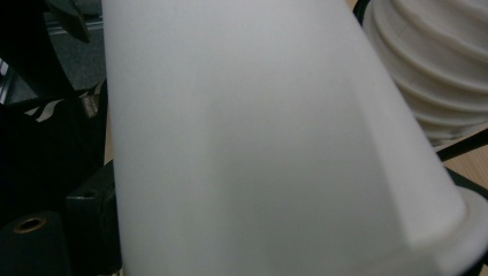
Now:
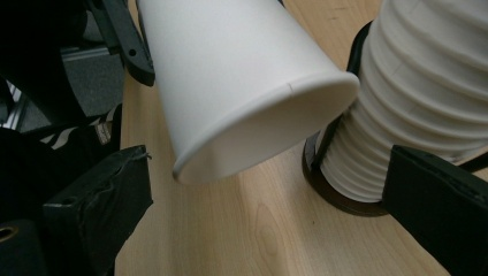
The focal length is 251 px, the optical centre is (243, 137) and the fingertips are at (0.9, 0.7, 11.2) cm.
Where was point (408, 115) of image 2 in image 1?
[408, 85]
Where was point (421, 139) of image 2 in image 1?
[422, 113]
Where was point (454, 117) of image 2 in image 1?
[458, 87]
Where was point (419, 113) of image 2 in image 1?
[421, 83]
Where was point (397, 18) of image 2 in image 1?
out of view
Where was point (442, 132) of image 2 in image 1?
[444, 104]
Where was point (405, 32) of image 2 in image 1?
out of view
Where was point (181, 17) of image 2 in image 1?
out of view
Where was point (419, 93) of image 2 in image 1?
[423, 59]
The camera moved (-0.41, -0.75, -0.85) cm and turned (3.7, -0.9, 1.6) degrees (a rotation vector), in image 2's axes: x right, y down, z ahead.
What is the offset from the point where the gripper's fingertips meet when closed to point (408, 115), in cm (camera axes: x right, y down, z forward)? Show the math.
Match in image 1: (408, 85)
Lens distortion: small
With the camera's turn undone = (408, 85) rotated by (-3.7, 0.9, -1.6) degrees = (410, 97)
Disparity in y = 97 - 115 = -18 px
Pixels from centre = 97 - 137 = -40 px
Depth = (focal length * move down - pixels from centre * move ahead) / disparity = (251 * (-0.75) - (-40) * (-0.85)) / (-18) = (-188.25 - 34) / (-18) = -222.25 / (-18) = 12.3 cm
Right of the camera = (x - centre x) * depth / focal length = (408 - 243) * 12.3 / 251 = 8.1 cm
Down from the camera = (y - centre y) * depth / focal length = (115 - 137) * 12.3 / 251 = -1.1 cm
Offset = (right, down, depth) - fingertips = (8.1, -1.1, 12.3) - (0.9, 0.7, 11.2) = (7.2, -1.8, 1.1) cm
Between the fingers? no
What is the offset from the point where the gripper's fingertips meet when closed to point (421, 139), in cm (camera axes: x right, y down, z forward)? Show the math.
Match in image 1: (422, 113)
Lens distortion: small
With the camera's turn undone = (422, 113) rotated by (-3.7, 0.9, -1.6) degrees = (427, 124)
Disparity in y = 124 - 139 = -15 px
Pixels from centre = 124 - 137 = -13 px
Depth = (focal length * move down - pixels from centre * move ahead) / disparity = (251 * (-0.75) - (-13) * (-0.85)) / (-15) = (-188.25 - 11.05) / (-15) = -199.3 / (-15) = 13.3 cm
Right of the camera = (x - centre x) * depth / focal length = (421 - 243) * 13.3 / 251 = 9.4 cm
Down from the camera = (y - centre y) * depth / focal length = (139 - 137) * 13.3 / 251 = 0.1 cm
Offset = (right, down, depth) - fingertips = (9.4, 0.1, 13.3) - (0.9, 0.7, 11.2) = (8.5, -0.6, 2.1) cm
Between the fingers? no
